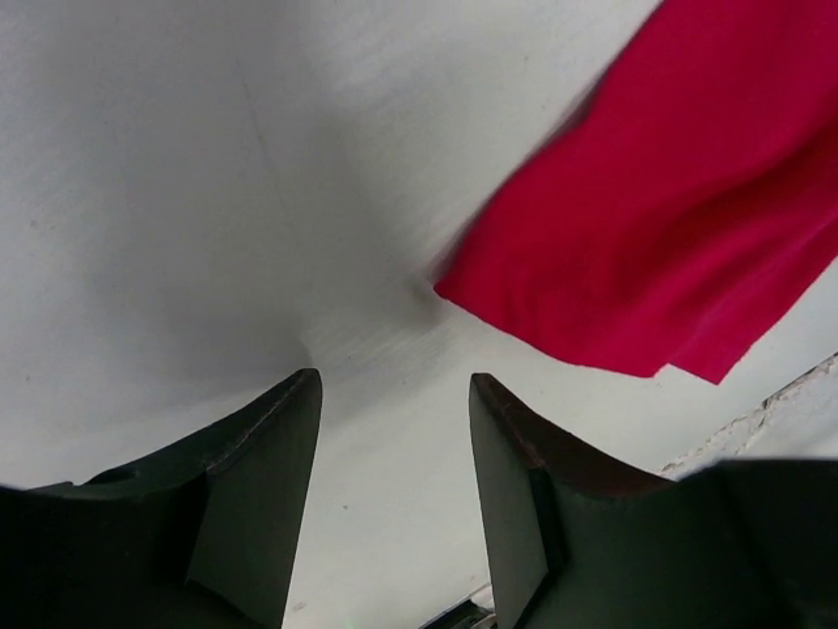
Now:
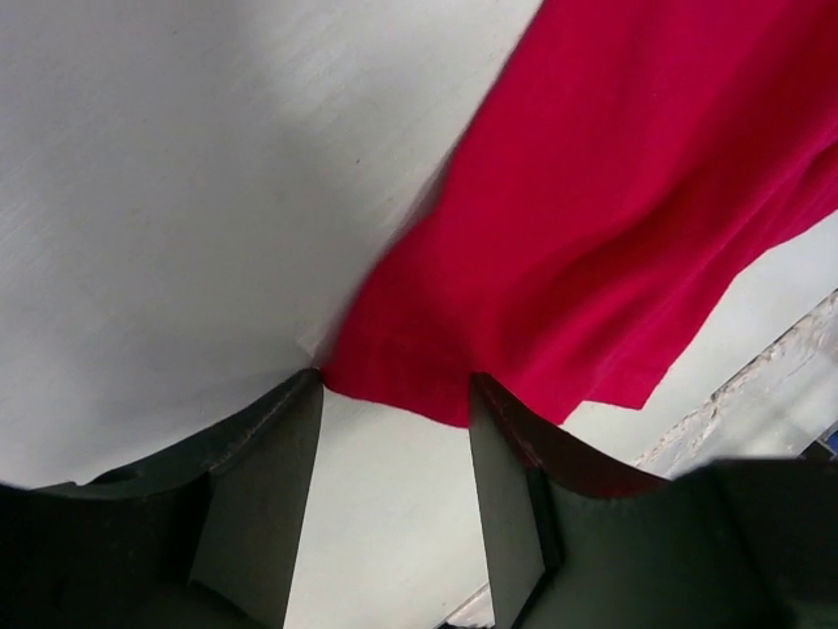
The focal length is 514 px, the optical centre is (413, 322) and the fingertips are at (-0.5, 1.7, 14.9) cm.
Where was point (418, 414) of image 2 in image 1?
[525, 343]
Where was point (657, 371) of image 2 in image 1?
[741, 345]
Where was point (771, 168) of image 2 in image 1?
out of view
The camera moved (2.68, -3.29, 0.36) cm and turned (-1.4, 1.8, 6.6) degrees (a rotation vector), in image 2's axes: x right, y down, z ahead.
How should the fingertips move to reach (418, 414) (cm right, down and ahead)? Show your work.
Match in image 1: (525, 343)
Lens distortion: small
Corrected for the turn = (525, 343) rotated by (1.4, -1.8, -6.6) degrees = (509, 318)
Shift in y = 318 - 414 = -96 px
Pixels from centre = 318 - 322 = -4 px
Depth = (focal length · move down - pixels from centre · move ahead) / shift = (514 · (-3.29) - (-4) · 0.36) / (-96) = (-1691.06 - (-1.44)) / (-96) = -1689.62 / (-96) = 17.6 cm
Right of the camera = (x - centre x) · depth / focal length = (418 - 413) · 17.6 / 514 = 0.2 cm
Down from the camera = (y - centre y) · depth / focal length = (414 - 322) · 17.6 / 514 = 3.2 cm
From the fingertips = (right, down, depth) - fingertips = (0.2, 3.2, 17.6) - (-0.5, 1.7, 14.9) = (0.7, 1.5, 2.7) cm
Between the fingers? no
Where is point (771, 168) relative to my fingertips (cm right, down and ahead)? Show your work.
Match in image 1: out of view, so can't triangulate
Estimated depth ≈ 15.0 cm
Right of the camera ≈ 10.6 cm
Down from the camera ≈ -4.6 cm
From the fingertips = (right, down, depth) - fingertips = (10.6, -4.6, 15.0) - (-0.5, 1.7, 14.9) = (11.1, -6.3, 0.1) cm
Between the fingers? no
